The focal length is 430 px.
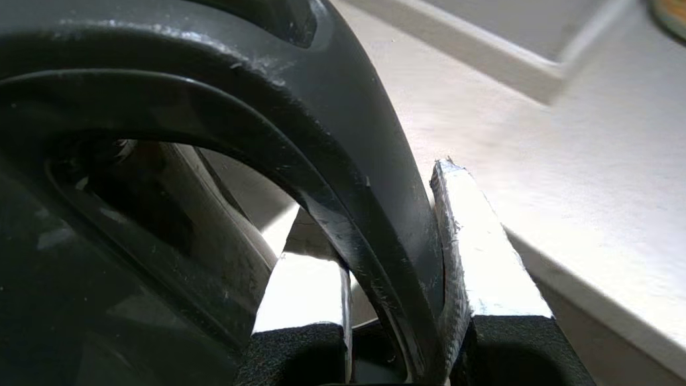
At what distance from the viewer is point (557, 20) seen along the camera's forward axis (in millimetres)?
455

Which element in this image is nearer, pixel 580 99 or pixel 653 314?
pixel 653 314

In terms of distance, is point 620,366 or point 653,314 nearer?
point 653,314

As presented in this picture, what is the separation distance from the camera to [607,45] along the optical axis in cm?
57.6

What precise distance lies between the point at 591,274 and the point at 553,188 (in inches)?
3.84

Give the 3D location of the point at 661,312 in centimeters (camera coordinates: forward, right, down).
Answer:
(36.4, 27.5, 10.4)

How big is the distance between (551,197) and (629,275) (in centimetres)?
10.0

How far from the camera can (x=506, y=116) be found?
0.503m

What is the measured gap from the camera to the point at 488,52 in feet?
1.708

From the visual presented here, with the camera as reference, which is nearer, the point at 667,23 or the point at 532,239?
the point at 532,239

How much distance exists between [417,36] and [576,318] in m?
0.393

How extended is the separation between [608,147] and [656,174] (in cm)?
5.5

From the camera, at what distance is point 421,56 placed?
1.868 ft

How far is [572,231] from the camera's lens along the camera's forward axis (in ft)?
1.352

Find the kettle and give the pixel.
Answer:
[123,156]

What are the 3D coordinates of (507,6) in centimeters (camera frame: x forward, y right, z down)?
(48.3, 18.4, -20.9)

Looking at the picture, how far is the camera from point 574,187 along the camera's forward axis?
1.449 ft

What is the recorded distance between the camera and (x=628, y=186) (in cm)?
44.1
